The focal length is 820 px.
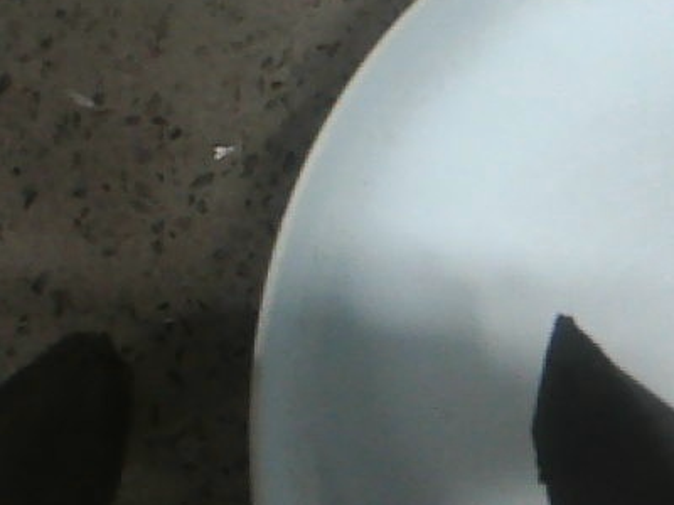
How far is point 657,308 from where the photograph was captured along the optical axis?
0.165 m

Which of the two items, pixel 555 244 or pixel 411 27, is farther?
pixel 555 244

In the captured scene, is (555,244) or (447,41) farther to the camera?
(555,244)

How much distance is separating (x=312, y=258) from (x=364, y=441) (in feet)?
0.114

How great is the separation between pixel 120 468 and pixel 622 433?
0.071 metres

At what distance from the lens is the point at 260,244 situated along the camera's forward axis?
0.146m

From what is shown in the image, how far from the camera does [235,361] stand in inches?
5.65

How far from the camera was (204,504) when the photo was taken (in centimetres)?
14.1

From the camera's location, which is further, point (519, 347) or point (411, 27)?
point (519, 347)

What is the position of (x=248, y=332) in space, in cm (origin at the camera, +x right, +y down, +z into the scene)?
(-1.5, 1.4, 14.5)

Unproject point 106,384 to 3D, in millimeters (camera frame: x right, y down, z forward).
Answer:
(-31, 18, 114)

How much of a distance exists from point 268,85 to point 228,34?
1.2 centimetres

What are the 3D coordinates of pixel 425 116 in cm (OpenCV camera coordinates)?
(1.5, -2.4, 14.2)

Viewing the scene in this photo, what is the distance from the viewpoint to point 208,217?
14.4 centimetres

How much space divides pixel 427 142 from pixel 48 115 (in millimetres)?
65

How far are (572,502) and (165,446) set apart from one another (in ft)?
0.222

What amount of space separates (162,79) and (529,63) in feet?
0.222

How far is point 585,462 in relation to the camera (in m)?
0.101

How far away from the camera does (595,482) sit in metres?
0.098

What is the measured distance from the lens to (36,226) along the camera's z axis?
137 mm

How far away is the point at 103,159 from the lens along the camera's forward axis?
140mm
